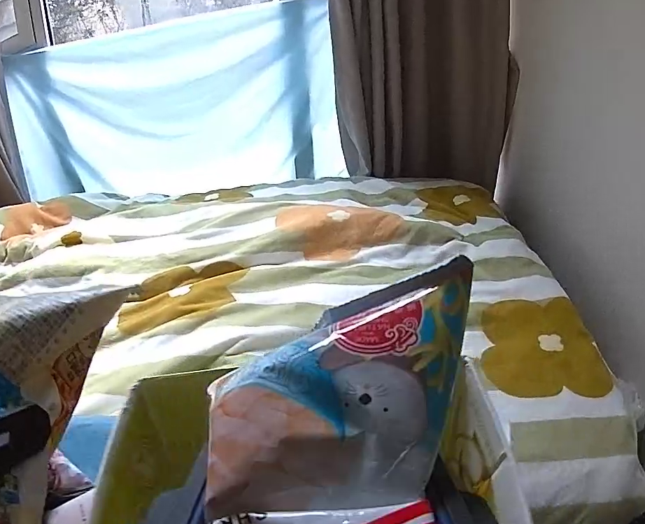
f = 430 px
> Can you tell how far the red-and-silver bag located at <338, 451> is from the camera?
Somewhere near 8.6 cm.
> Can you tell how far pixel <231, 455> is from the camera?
Somewhere near 8.5 cm.
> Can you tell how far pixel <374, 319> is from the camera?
Somewhere near 10.2 cm.
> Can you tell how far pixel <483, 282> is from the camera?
Somewhere near 83.3 cm.
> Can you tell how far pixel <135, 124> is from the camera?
Somewhere near 136.7 cm.
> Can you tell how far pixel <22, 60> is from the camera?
Somewhere near 114.9 cm.
